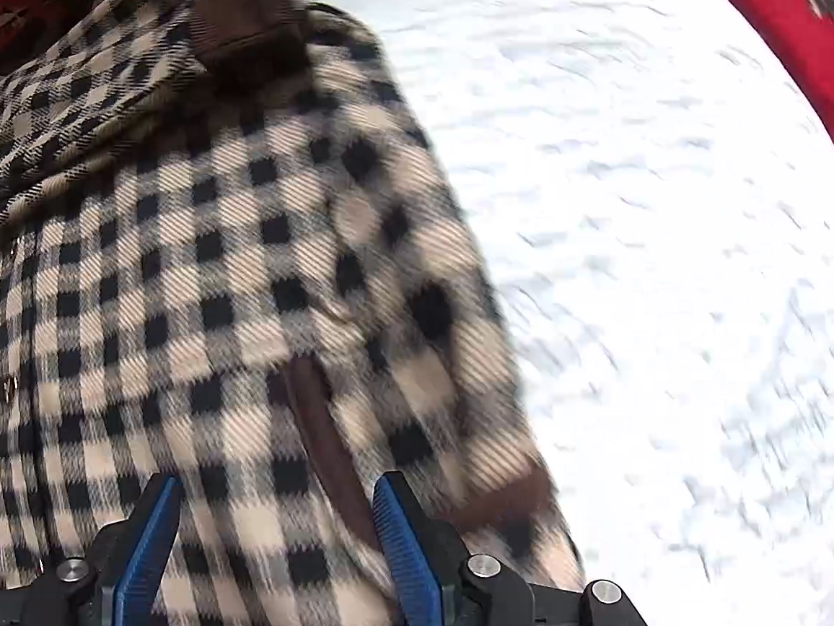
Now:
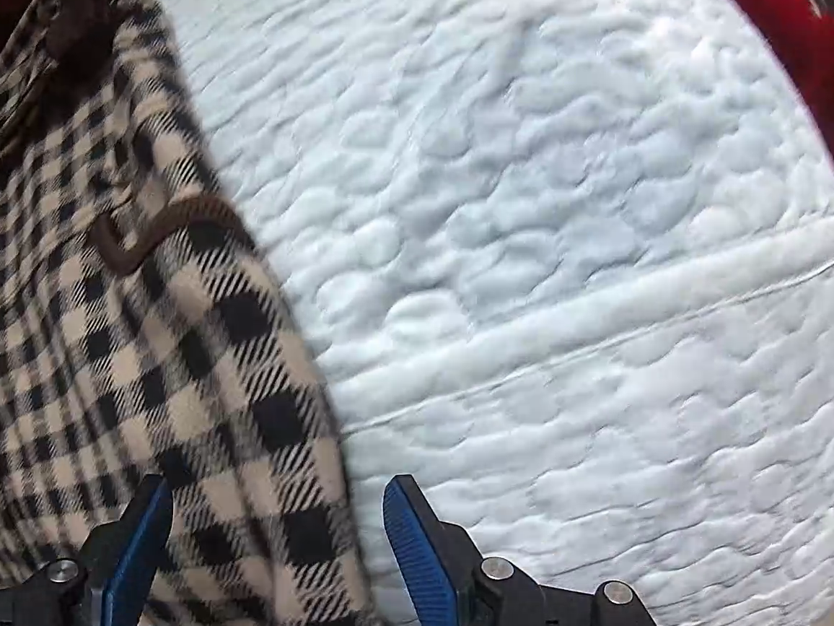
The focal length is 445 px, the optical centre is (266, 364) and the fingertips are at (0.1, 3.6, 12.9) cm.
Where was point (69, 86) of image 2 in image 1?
[210, 98]
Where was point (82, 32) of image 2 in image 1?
[259, 37]
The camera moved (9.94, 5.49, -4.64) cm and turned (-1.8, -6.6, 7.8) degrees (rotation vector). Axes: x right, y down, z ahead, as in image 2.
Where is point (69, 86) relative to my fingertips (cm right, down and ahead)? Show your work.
Same point in image 1: (210, 98)
Lens distortion: too large to triangulate
Depth by eye ≈ 20.8 cm
Right of the camera ≈ -11.8 cm
Down from the camera ≈ -16.6 cm
Offset = (right, down, depth) - fingertips = (-11.8, -16.6, 20.8) - (0.1, 3.6, 12.9) = (-11.9, -20.2, 7.9) cm
Is that point where the fingertips would close? no
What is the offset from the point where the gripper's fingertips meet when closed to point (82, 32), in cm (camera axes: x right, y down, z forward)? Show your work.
Same point in image 1: (259, 37)
Lens distortion: too large to triangulate
Depth by eye ≈ 18.6 cm
Right of the camera ≈ -10.6 cm
Down from the camera ≈ -19.0 cm
Offset = (right, down, depth) - fingertips = (-10.6, -19.0, 18.6) - (0.1, 3.6, 12.9) = (-10.7, -22.6, 5.7) cm
Is that point where the fingertips would close? no
